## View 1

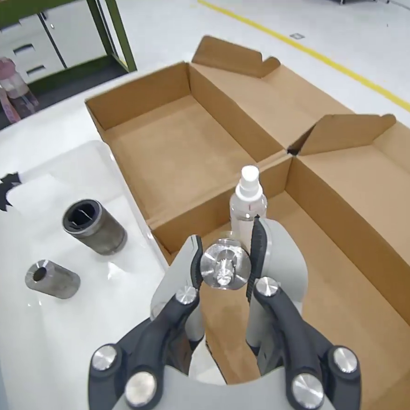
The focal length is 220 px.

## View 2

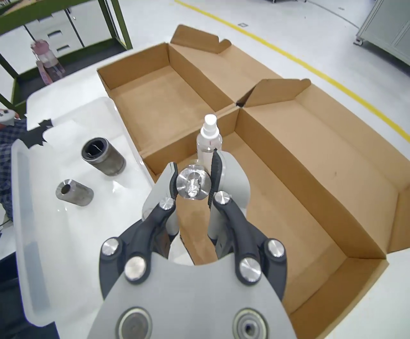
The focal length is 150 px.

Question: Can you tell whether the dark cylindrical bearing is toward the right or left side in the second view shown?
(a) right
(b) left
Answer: b

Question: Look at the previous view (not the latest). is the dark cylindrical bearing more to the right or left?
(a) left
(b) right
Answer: a

